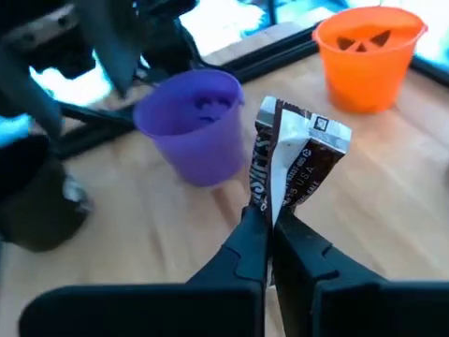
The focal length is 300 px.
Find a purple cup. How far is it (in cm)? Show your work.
Pixel: (186, 115)
Edges: (166, 81), (242, 165)
Span in the image = √((242 − 166)² + (165 − 81)²) = 113 px
Physical span ≈ 17.0 cm
Depth = focal length × physical span ÷ span in the image = 300 × 17.0 ÷ 113 = 45.1 cm
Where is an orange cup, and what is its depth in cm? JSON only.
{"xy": [367, 36], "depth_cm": 50.7}
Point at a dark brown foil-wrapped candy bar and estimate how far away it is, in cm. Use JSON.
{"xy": [303, 140], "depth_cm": 9.3}
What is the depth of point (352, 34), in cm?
51.0
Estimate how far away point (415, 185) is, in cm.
38.4
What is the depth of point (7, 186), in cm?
45.7
